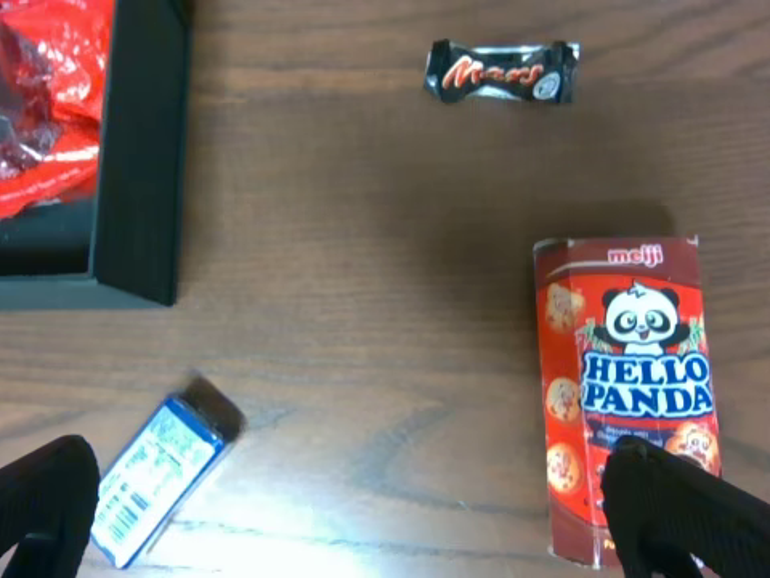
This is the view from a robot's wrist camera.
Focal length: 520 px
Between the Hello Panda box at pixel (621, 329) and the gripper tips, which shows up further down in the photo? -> the gripper tips
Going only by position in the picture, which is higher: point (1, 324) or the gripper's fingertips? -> point (1, 324)
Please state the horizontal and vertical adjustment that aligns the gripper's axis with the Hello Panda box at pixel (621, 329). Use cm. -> right: 12.0 centimetres, down: 4.1 centimetres
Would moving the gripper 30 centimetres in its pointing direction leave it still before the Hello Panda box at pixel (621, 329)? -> no
